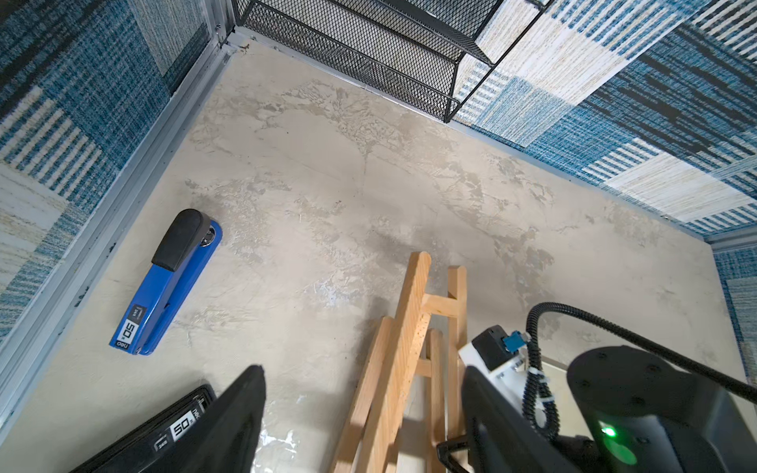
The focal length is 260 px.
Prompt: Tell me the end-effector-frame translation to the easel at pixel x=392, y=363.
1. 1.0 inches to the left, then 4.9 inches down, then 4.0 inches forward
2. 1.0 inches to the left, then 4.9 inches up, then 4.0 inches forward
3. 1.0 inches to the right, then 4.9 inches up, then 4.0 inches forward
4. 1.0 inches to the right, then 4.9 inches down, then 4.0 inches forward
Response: 4

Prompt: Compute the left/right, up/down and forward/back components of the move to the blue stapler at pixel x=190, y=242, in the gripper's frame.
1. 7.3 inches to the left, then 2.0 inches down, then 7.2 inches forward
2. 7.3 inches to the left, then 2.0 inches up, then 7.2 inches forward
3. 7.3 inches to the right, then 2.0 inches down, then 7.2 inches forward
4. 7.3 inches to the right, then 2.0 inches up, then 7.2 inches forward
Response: 1

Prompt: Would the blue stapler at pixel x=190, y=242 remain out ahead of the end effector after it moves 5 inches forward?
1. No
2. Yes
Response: 2

